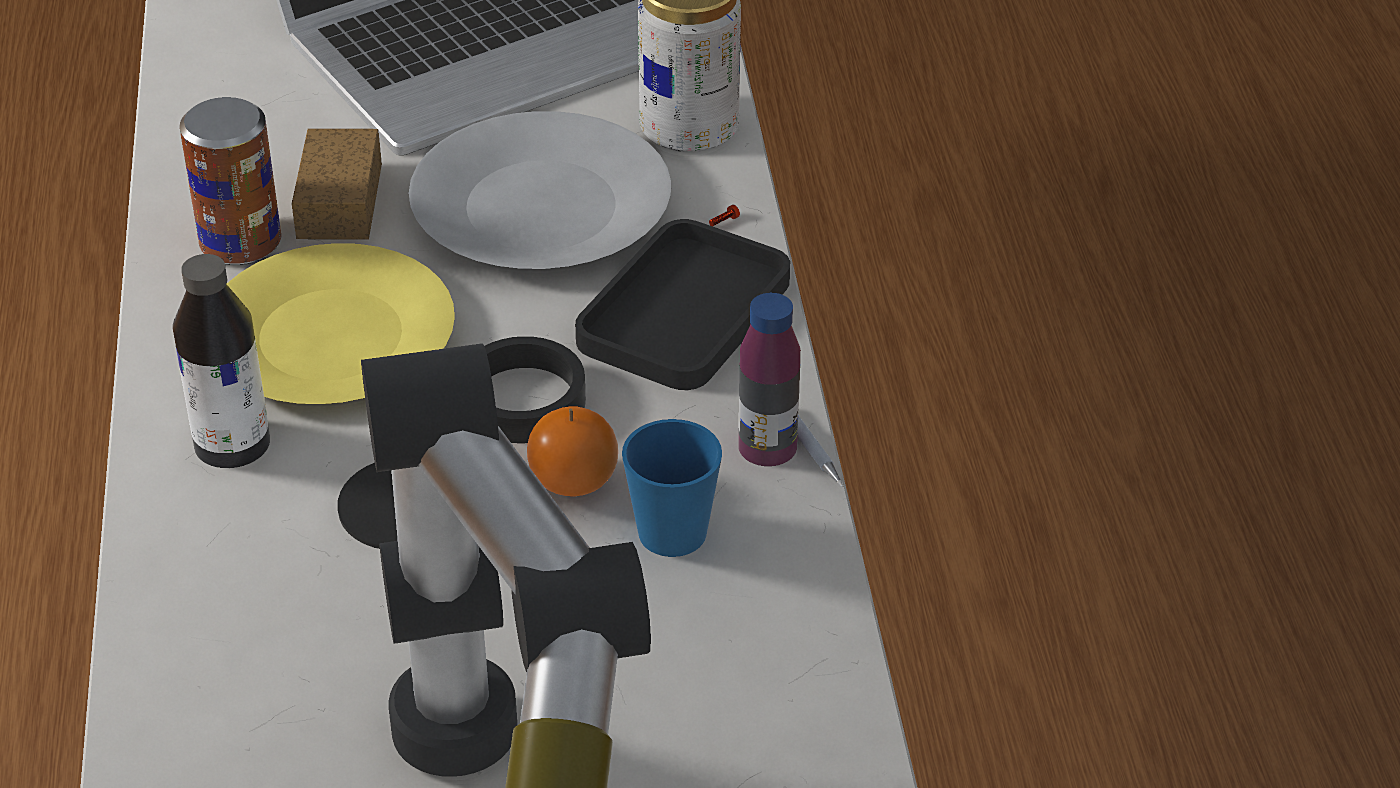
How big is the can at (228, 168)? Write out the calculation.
Real size ~ 13.3 cm
Edges: (219, 98), (242, 264)
Apparent size = sqrt((242 - 219)**2 + (264 - 98)**2) = 168 px
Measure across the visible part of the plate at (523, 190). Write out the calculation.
Real size ~ 21.3 cm
Edges: (409, 190), (670, 190)
Apparent size = 670 - 409 = 261 px
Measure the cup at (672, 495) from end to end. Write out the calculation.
Real size ~ 9.5 cm
Edges: (672, 419), (672, 556)
Apparent size = 556 - 419 = 137 px
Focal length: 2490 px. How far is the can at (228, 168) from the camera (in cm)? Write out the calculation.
Distance from the camera = focal length * real size / apparent size = 2490 * 13.3 / 168 = 197.1 cm
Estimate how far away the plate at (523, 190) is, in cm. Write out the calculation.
Distance from the camera = focal length * real size / apparent size = 2490 * 21.3 / 261 = 203.2 cm
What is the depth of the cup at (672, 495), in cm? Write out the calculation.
Distance from the camera = focal length * real size / apparent size = 2490 * 9.5 / 137 = 172.7 cm
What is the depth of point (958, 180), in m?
3.335
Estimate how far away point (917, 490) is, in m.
2.887
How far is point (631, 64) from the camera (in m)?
2.185
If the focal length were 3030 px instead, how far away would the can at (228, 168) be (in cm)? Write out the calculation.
Distance from the camera = focal length * real size / apparent size = 3030 * 13.3 / 168 = 239.9 cm
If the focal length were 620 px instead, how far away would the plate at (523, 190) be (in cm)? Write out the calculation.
Distance from the camera = focal length * real size / apparent size = 620 * 21.3 / 261 = 50.6 cm
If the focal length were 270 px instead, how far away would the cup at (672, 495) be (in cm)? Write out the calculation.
Distance from the camera = focal length * real size / apparent size = 270 * 9.5 / 137 = 18.7 cm
